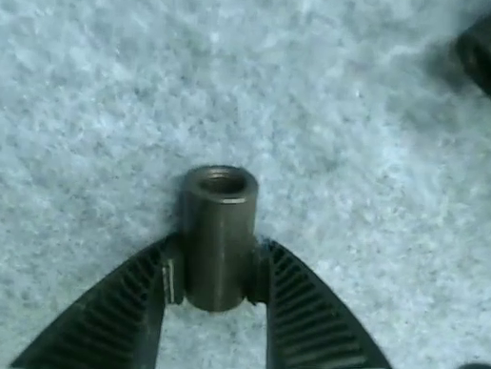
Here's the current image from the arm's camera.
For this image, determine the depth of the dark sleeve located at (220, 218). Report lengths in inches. Approx. 3.9 in
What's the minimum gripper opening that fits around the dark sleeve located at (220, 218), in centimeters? Approx. 1.9 cm
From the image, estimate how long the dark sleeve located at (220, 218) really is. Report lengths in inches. Approx. 1.5 in
